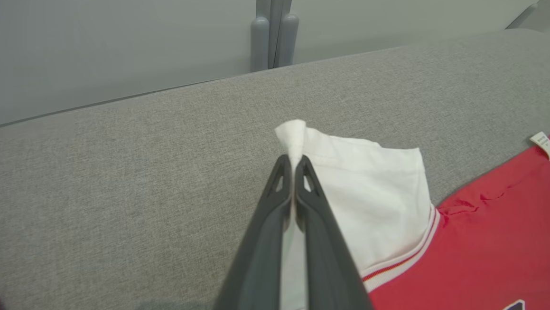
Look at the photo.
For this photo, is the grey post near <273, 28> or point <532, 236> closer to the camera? Point <532, 236>.
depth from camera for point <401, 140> 8.8in.
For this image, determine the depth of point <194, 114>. 8.7in.
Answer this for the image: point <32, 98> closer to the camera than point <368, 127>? No.
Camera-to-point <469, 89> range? 11.0in.
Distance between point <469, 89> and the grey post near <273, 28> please 15.1in.
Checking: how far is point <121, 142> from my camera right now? 7.9in.
